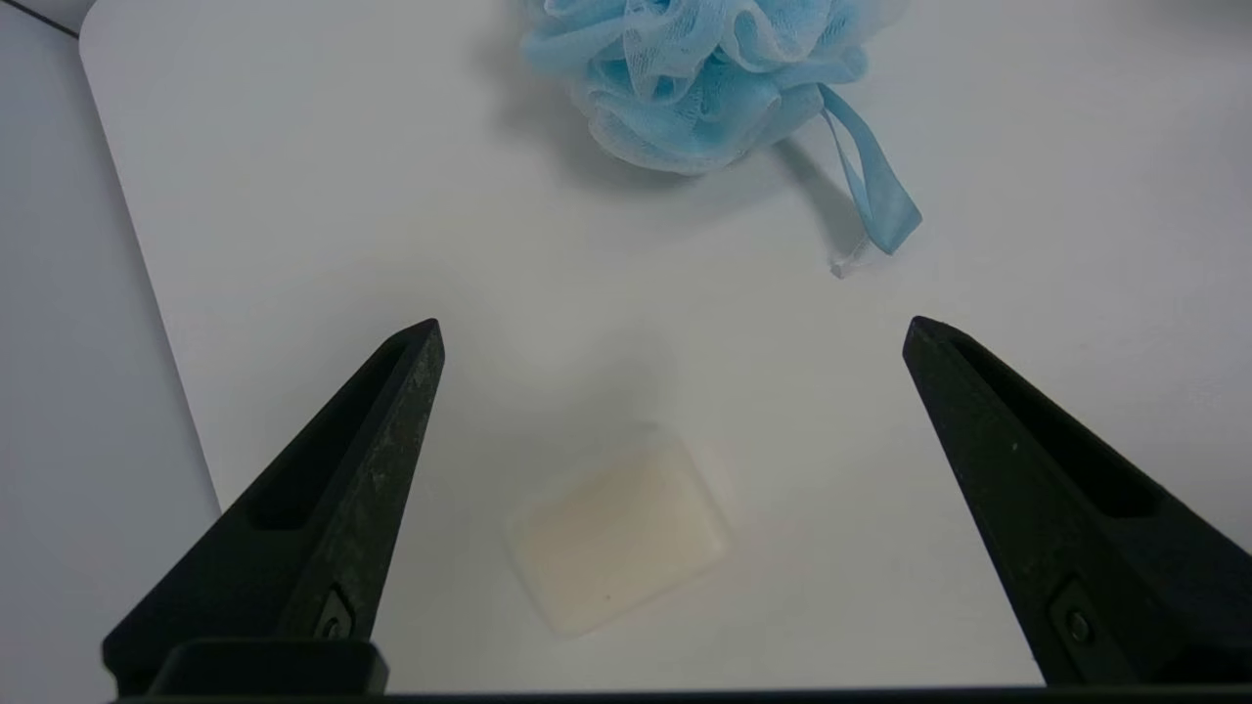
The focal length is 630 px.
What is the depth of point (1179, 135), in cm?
24.2
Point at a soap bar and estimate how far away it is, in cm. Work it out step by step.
Pixel: (614, 541)
Edges: (587, 478), (648, 597)
Size in pixels = √((648 - 587)² + (597 - 478)²) = 134 px
Actual size ≈ 5.3 cm
Depth = focal length × actual size / size in pixels = 630 × 5.3 / 134 = 24.9 cm
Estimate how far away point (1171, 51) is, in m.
0.24
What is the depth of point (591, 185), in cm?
30.3
